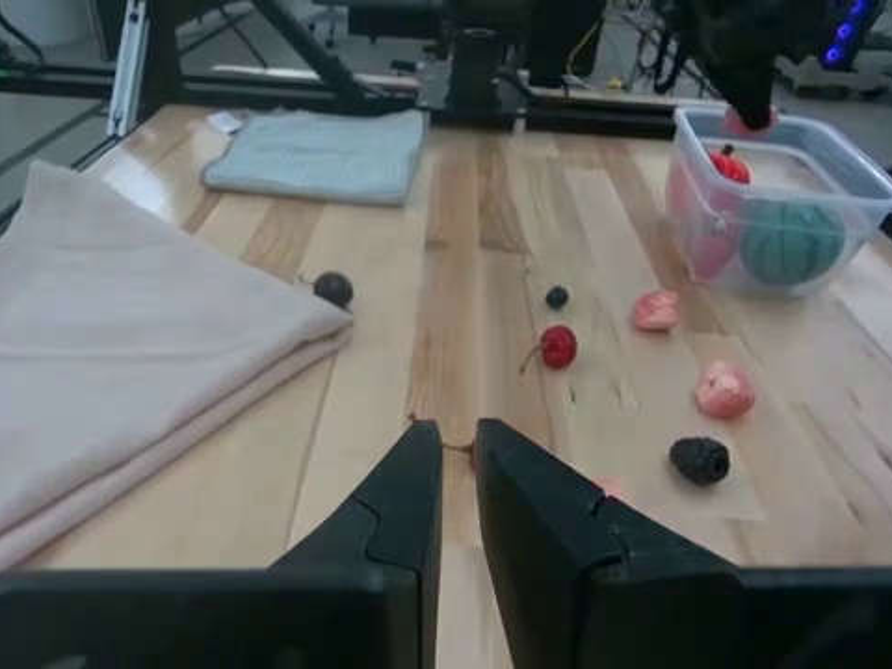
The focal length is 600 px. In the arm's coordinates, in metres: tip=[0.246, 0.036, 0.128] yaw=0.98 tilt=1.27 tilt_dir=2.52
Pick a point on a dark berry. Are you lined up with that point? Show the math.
Dark berry: pixel (701, 461)
Where the gripper would land if lowered vertically: below the picture
Offset right in the picture ≈ 0.143 m
Offset up in the picture ≈ 0.114 m
Picture right, in the arm's axes = (cos(yaw), sin(yaw)) = (cos(0.98), sin(0.98)) = (0.557, 0.830)
Picture up, in the arm's axes = (-sin(yaw), cos(yaw)) = (-0.830, 0.557)
Move = offset right * picture right + offset up * picture up = 0.143 * (0.557, 0.830) + 0.114 * (-0.830, 0.557) = (-0.015, 0.182) m
New position = tip + move = (0.246, 0.036) + (-0.015, 0.182) = (0.231, 0.218) m
Distance to move = sqrt((-0.015)^2 + 0.182^2) = 0.183 m
Lined up (within 0.02 m)? 0.183 >= 0.02, so no
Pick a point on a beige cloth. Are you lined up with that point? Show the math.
Beige cloth: pixel (110, 337)
Where the gripper would land if lowered vertically: below the picture
Offset right in the picture ≈ -0.168 m
Offset up in the picture ≈ 0.200 m
Picture right, in the arm's axes = (cos(yaw), sin(yaw)) = (cos(0.98), sin(0.98)) = (0.557, 0.830)
Picture up, in the arm's axes = (-sin(yaw), cos(yaw)) = (-0.830, 0.557)
Move = offset right * picture right + offset up * picture up = -0.168 * (0.557, 0.830) + 0.200 * (-0.830, 0.557) = (-0.260, -0.028) m
New position = tip + move = (0.246, 0.036) + (-0.260, -0.028) = (-0.014, 0.008) m
Distance to move = sqrt((-0.260)^2 + (-0.028)^2) = 0.262 m
Lined up (within 0.02 m)? 0.262 >= 0.02, so no
